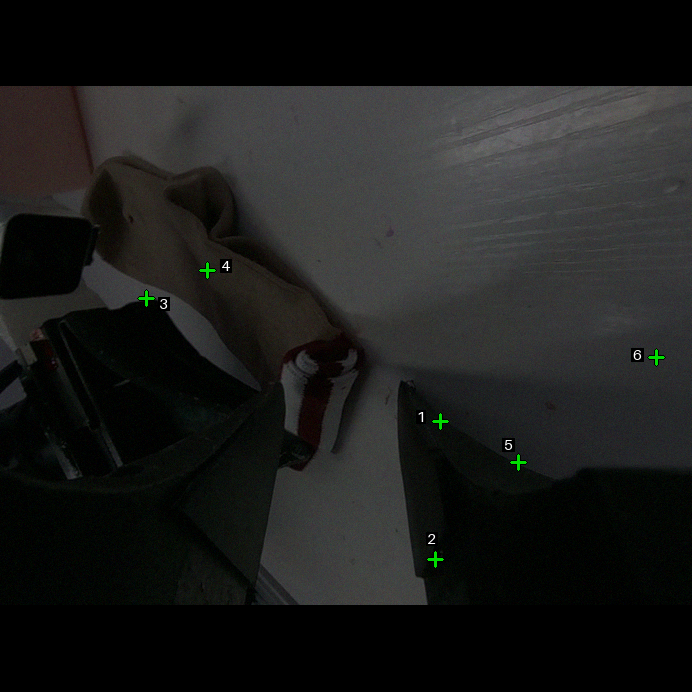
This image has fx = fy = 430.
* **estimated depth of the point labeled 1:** 108 millimeters
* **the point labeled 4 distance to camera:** 205 millimeters
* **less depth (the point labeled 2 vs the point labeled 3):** the point labeled 2
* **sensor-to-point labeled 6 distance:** 86 millimeters
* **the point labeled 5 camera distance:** 122 millimeters
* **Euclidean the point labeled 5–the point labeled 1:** 33 millimeters
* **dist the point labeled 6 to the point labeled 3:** 384 millimeters
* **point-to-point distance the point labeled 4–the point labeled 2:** 171 millimeters
